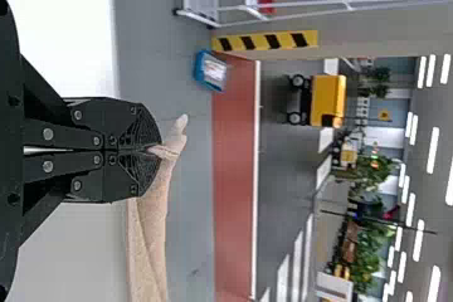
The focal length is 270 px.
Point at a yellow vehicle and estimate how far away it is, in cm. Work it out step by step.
Position in the image: (322, 97)
Edges: (315, 125), (318, 76)
Size in the image = √((318 - 315)² + (125 - 76)²) = 49 px
Actual size ≈ 67.9 cm
Depth = focal length · actual size / size in the image = 270 · 67.9 / 49 = 374.1 cm
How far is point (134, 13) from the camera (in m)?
1.430
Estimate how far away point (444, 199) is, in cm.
575.1
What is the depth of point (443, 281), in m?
5.185
